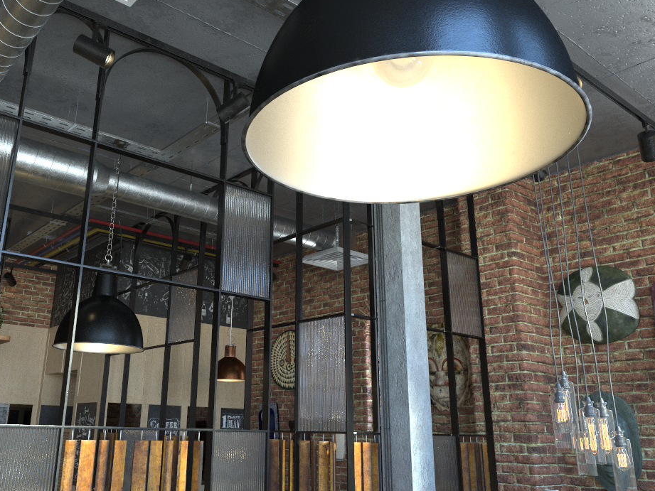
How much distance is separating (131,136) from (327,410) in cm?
221

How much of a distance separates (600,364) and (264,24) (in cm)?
315

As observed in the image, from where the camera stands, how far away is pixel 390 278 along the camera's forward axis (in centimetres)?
386

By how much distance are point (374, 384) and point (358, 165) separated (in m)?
2.72

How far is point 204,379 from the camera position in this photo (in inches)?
262

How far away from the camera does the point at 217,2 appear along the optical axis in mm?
2855

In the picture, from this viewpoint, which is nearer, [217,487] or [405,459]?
[217,487]

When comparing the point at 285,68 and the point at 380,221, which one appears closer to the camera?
the point at 285,68

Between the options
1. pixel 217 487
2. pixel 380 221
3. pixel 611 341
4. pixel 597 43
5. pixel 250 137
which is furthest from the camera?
pixel 611 341

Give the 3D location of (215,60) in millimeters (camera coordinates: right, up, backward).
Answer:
(-602, 1001, -3310)

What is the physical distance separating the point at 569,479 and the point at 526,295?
124 cm

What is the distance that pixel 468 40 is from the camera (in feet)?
2.56

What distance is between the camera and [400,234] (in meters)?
3.86

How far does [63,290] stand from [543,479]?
542cm

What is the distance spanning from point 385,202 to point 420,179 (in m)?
0.08

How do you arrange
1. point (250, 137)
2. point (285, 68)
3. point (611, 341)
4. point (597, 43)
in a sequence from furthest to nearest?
point (611, 341)
point (597, 43)
point (250, 137)
point (285, 68)

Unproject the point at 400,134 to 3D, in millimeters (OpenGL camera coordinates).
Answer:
(144, 223, -1273)

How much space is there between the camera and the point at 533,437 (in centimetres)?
427

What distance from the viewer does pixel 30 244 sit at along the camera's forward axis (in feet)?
20.2

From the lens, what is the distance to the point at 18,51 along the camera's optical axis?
2.54m

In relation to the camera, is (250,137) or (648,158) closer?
(250,137)

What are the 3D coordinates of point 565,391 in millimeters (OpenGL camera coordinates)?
(1052, -647, -2937)

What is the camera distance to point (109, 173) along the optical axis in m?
4.10
